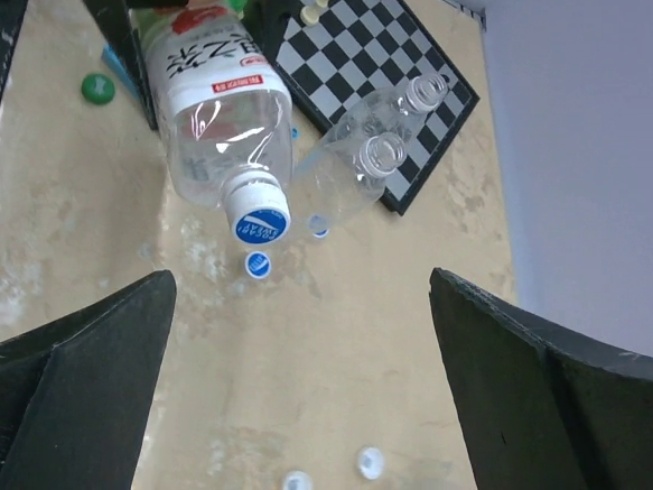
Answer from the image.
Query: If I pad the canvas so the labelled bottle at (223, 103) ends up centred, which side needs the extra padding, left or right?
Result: Left.
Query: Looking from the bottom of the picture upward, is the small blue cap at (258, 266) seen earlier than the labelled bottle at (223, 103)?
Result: Yes.
